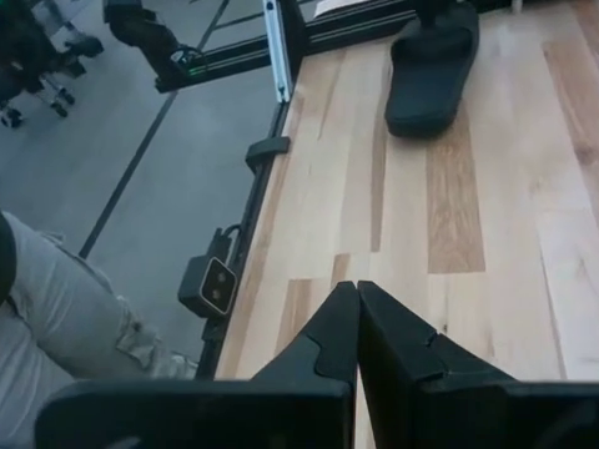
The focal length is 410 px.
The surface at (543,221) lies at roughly 0.33 m from the camera.
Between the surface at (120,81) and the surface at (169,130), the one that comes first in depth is the surface at (169,130).
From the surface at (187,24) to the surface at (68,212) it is 1.88 m.
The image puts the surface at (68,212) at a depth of 2.23 m.
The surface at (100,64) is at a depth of 3.50 m.
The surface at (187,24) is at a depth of 3.26 m.
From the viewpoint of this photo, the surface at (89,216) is 2.14 m away.
